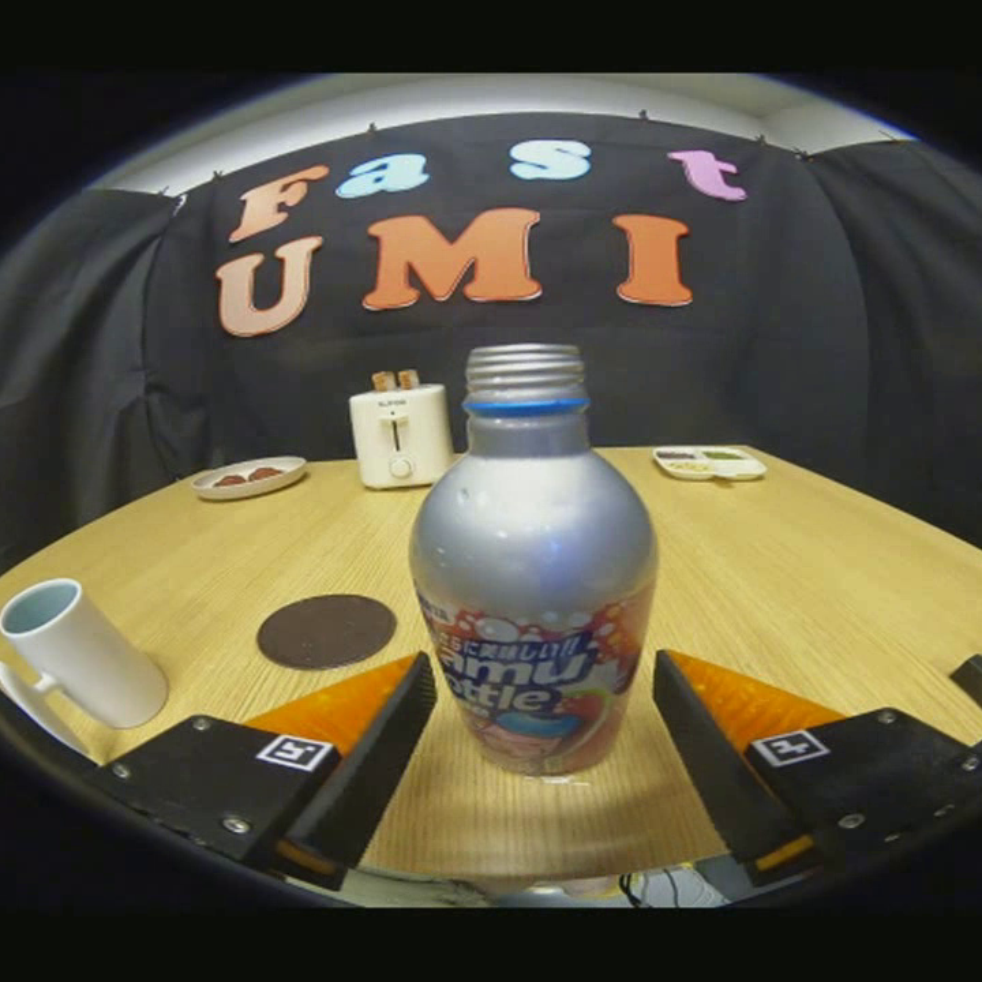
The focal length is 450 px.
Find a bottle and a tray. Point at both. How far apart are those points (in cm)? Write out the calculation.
Bottle: at (533, 573), depth ≈ 9.5 cm
Tray: at (709, 464), depth ≈ 61.9 cm
Offset in the image plane ≈ 27.7 cm
Depth offset = 61.9 - 9.5 = 52.4 cm
Total distance = √(offset in the image plane² + depth offset²) = √(27.7² + 52.4²) = 59.3 cm
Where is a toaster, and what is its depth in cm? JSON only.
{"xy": [400, 434], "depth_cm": 56.3}
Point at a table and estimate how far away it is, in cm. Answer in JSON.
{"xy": [846, 573], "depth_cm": 29.8}
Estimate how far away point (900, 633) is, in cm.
20.7
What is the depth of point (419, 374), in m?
0.788
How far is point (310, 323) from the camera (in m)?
0.734
